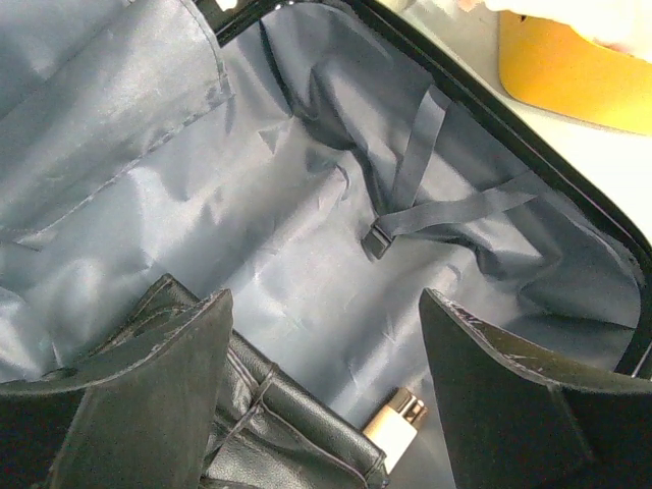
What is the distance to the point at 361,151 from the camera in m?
0.373

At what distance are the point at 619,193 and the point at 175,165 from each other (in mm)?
498

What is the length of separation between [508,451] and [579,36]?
413 millimetres

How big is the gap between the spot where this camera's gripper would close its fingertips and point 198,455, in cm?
6.7

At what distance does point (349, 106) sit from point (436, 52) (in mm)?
87

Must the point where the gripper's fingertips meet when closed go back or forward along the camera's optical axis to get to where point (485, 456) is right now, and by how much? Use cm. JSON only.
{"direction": "back", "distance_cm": 6.0}

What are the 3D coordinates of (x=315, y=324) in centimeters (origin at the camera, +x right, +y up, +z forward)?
(-1.7, -6.9, 35.9)

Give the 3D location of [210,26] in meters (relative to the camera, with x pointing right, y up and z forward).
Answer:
(-0.091, 0.162, 0.288)

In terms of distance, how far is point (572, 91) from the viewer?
1.405 ft

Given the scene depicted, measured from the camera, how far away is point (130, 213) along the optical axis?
0.335 meters

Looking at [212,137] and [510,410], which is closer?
[510,410]

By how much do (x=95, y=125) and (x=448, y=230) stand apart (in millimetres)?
295

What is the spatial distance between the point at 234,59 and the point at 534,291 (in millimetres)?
347

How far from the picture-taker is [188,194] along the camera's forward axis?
360mm

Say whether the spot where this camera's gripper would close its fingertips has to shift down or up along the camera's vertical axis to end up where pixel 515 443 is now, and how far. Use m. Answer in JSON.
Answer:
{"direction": "down", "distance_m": 0.019}

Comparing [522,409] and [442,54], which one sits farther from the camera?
[442,54]

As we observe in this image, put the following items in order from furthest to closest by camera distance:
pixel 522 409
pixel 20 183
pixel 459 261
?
pixel 459 261, pixel 20 183, pixel 522 409

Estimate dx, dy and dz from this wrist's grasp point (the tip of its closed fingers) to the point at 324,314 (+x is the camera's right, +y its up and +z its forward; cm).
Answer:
(-0.7, -4.3, 21.3)

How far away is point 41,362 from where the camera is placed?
0.297 metres

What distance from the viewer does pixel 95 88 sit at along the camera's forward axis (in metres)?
0.260

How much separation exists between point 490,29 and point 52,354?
582 millimetres

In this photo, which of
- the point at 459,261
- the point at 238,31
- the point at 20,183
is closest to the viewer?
the point at 20,183

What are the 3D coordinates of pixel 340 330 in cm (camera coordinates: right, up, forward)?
(0.6, -7.4, 35.9)

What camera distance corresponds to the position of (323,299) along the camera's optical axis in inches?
14.38

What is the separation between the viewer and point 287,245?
1.187 feet

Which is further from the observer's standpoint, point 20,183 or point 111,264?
point 111,264

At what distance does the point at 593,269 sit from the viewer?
34.1cm
